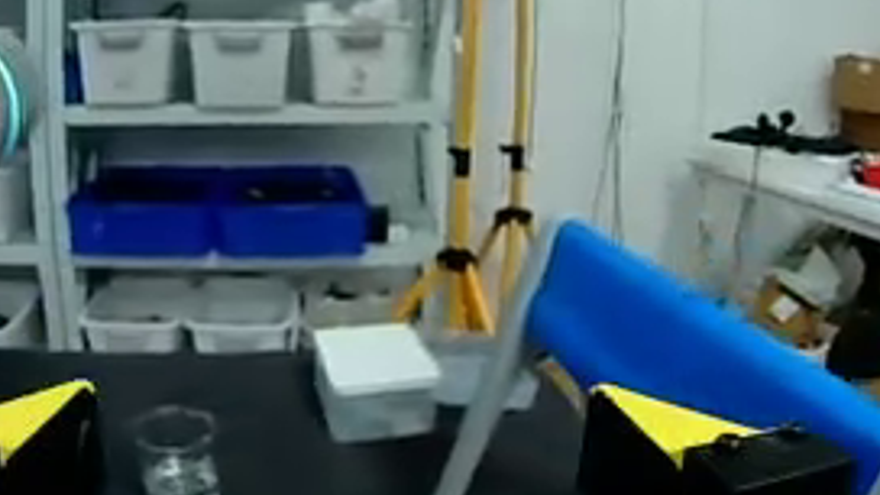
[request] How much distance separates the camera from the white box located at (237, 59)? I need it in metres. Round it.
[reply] 1.8 meters
